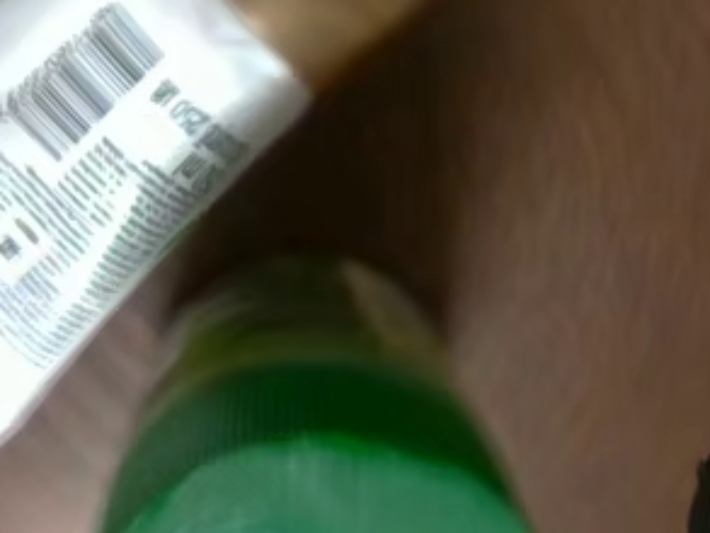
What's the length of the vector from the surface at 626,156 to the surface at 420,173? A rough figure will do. Close to 5 cm.
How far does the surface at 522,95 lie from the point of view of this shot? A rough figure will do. It's about 18 cm away.
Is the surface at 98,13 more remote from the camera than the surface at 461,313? nope
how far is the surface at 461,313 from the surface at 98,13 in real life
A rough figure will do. Roughly 11 cm.
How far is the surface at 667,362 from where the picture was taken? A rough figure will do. Maybe 20 cm.
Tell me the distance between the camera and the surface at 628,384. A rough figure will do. I'd estimate 20 cm.
